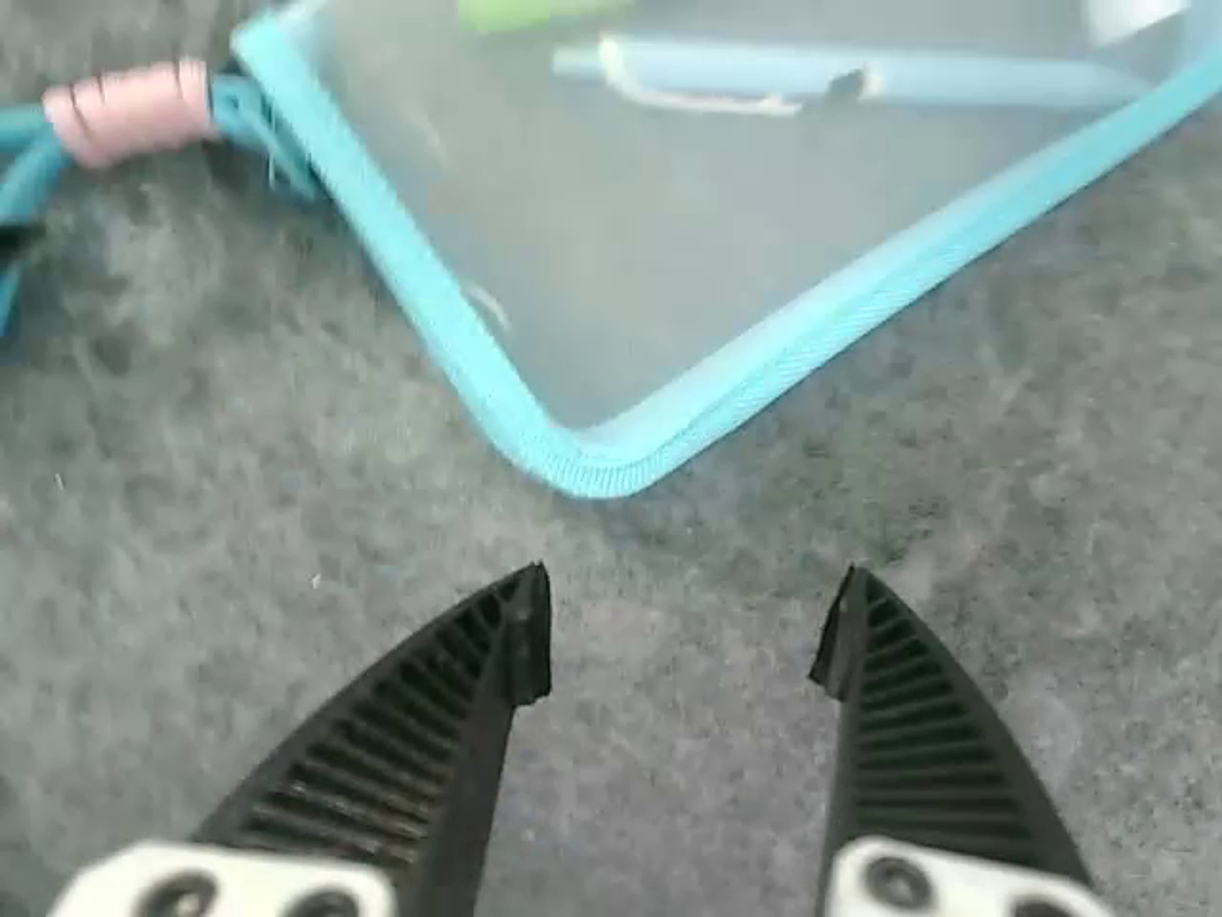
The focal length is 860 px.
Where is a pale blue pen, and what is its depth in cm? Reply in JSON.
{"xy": [655, 71], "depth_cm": 20.6}
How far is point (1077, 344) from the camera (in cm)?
22.9
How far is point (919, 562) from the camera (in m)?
0.230
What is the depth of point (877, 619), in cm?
12.0
